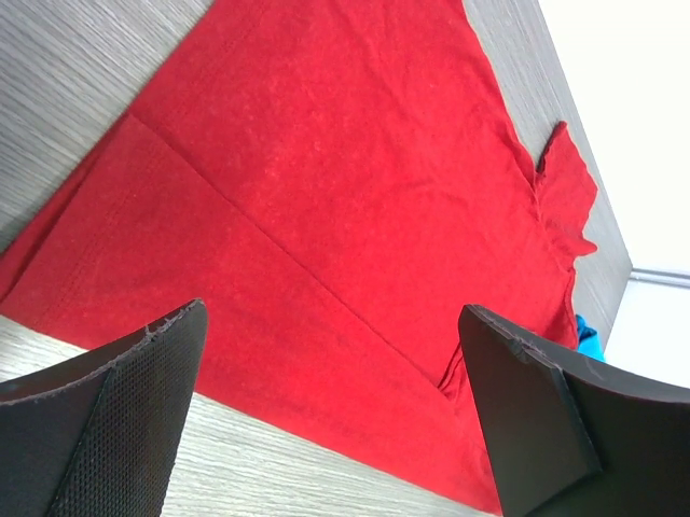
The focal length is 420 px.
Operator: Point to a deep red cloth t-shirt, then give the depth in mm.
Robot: (x=356, y=162), 324 millimeters
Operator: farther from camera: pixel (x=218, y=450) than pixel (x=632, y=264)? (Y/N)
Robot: N.
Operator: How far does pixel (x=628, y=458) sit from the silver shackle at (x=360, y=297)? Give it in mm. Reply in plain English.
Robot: I can't find the silver shackle in this picture.
